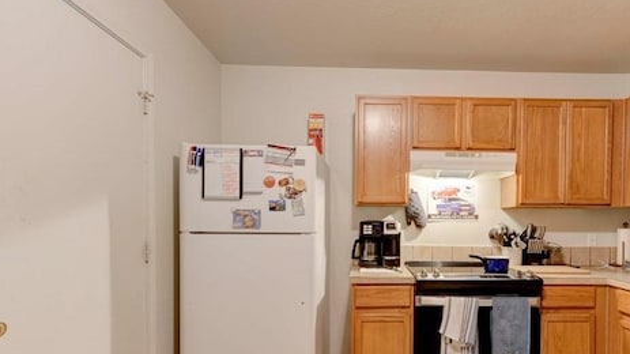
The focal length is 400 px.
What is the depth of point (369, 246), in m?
3.023
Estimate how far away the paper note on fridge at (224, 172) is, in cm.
226.0
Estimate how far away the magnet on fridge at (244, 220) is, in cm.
228.7
